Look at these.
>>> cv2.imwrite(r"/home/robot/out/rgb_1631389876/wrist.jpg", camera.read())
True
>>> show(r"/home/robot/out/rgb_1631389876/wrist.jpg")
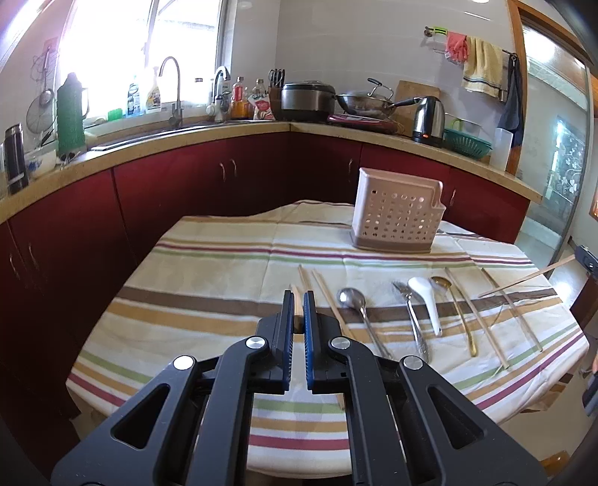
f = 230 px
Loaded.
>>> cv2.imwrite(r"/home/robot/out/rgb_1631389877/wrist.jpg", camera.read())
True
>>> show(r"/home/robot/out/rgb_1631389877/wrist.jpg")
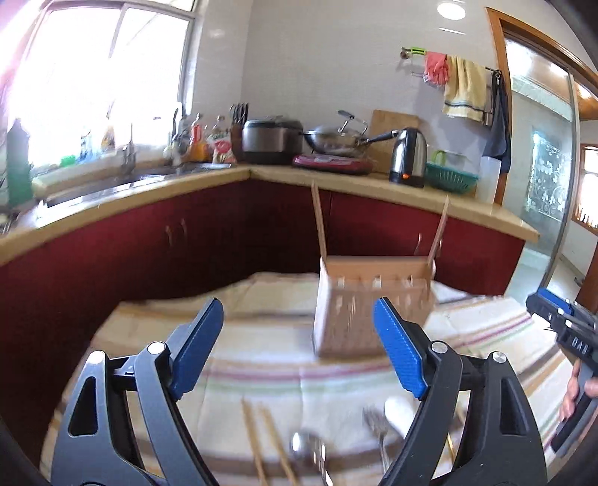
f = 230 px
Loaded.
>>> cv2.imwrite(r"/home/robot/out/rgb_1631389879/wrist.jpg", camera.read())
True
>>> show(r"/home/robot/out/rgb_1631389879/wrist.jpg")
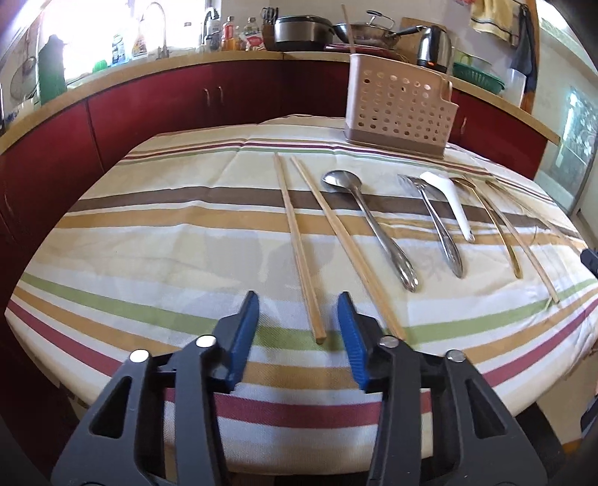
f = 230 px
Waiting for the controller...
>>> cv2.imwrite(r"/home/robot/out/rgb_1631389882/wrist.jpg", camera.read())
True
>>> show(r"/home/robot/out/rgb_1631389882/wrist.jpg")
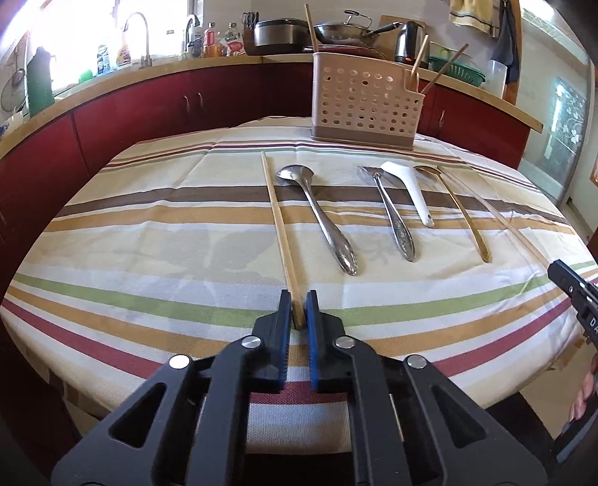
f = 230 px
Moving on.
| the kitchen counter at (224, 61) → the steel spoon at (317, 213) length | 80.5cm. |
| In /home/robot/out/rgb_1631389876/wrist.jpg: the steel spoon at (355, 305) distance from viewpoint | 30.1cm. |
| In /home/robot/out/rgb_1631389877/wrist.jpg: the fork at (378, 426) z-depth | 20.5cm. |
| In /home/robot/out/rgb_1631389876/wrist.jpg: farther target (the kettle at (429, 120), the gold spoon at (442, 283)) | The kettle. |
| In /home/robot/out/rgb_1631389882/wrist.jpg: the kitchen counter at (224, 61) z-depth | 61.0cm. |
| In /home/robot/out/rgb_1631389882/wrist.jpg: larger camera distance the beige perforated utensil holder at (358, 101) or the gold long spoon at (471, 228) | The beige perforated utensil holder. |
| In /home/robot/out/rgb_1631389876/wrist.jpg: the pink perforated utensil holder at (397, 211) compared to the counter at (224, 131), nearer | The pink perforated utensil holder. |
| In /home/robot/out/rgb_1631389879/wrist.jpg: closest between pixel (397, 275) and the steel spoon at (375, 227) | Pixel (397, 275). |
